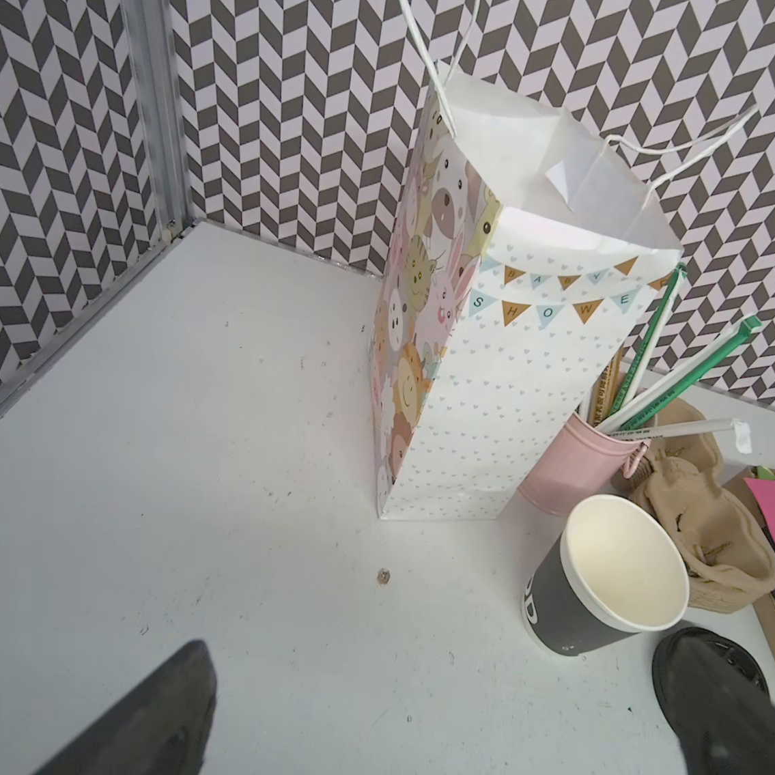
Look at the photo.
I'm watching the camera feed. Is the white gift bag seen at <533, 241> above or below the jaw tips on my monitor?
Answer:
above
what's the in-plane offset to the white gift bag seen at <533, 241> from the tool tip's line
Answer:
right by 2.1 inches, up by 2.1 inches
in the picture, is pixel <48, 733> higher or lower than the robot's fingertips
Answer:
lower
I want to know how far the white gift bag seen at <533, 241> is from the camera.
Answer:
8.7 inches
